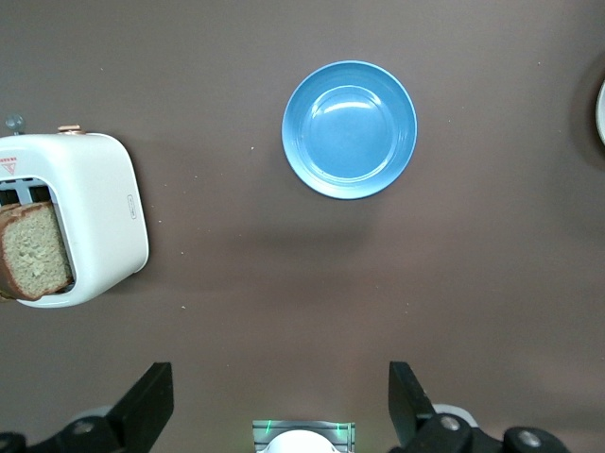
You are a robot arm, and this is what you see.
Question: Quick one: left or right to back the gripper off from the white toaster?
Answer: Right

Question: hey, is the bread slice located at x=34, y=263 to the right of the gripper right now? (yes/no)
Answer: No

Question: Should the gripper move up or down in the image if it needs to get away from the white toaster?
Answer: Down

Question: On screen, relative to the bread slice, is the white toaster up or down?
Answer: Up

